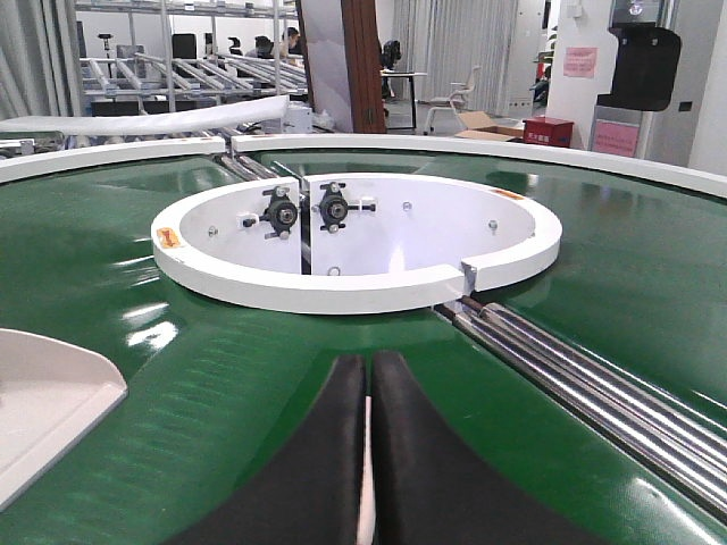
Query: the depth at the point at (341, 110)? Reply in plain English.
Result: Looks like 2.239 m.
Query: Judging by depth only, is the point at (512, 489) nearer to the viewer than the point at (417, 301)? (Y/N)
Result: Y
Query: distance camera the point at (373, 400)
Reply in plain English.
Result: About 0.105 m.
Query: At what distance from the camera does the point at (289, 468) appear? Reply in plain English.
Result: Approximately 0.077 m.
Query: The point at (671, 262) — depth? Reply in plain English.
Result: Approximately 0.850 m.
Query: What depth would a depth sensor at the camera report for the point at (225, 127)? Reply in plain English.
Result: The camera is 2.028 m from the point at (225, 127).
